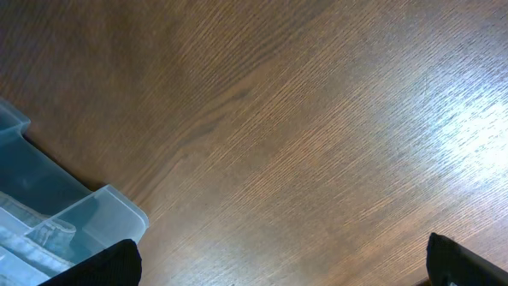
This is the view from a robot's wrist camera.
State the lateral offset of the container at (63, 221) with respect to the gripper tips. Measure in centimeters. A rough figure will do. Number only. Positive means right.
-21
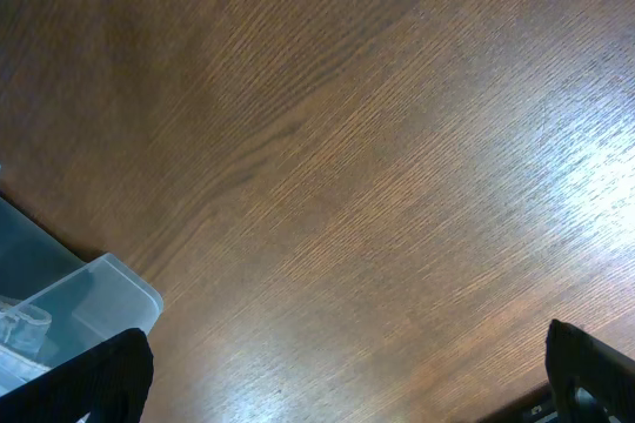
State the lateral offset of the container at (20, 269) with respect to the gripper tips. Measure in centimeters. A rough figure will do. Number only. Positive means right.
-24
